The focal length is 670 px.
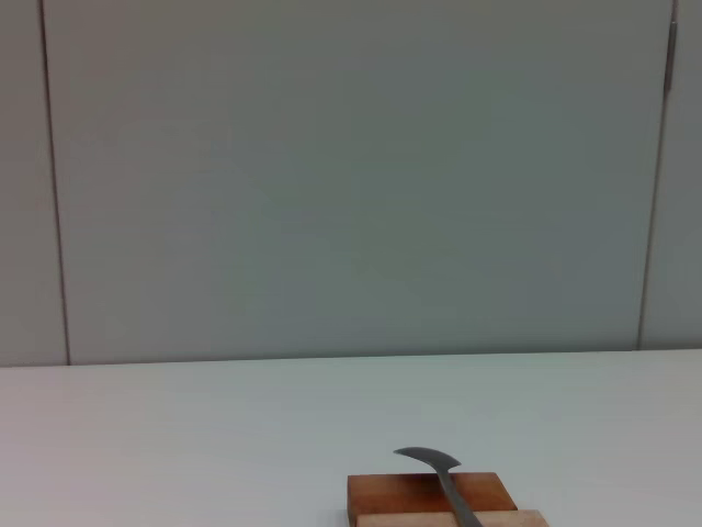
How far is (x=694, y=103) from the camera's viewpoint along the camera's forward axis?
0.450 m

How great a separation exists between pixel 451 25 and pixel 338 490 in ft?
0.941

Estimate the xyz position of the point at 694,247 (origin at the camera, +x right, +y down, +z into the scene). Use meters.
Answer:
(0.248, -0.013, 0.477)

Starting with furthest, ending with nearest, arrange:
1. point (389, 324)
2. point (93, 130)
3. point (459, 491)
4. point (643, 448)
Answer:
1. point (389, 324)
2. point (93, 130)
3. point (643, 448)
4. point (459, 491)

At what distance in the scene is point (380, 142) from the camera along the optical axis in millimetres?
433

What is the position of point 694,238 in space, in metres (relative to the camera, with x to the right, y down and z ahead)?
(0.247, -0.019, 0.475)

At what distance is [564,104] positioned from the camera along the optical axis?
44.0cm

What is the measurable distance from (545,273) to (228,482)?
27.2 cm

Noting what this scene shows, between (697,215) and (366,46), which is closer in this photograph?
(366,46)

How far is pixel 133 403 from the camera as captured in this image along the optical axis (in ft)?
1.262

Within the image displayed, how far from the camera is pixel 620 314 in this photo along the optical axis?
48.1 cm

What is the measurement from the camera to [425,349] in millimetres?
471

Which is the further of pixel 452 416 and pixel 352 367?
pixel 352 367

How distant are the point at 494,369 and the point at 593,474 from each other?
140mm

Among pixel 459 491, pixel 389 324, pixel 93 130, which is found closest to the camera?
pixel 459 491

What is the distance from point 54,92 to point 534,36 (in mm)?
297

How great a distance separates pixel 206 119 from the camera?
41.7 cm

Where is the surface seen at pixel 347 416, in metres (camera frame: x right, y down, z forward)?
(0.002, 0.083, 0.367)

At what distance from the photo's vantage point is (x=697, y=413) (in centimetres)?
37.5

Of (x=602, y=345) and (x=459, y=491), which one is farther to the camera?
(x=602, y=345)

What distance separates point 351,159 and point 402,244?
0.067 metres

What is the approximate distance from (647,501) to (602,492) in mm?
18

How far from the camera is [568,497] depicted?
28.6 centimetres
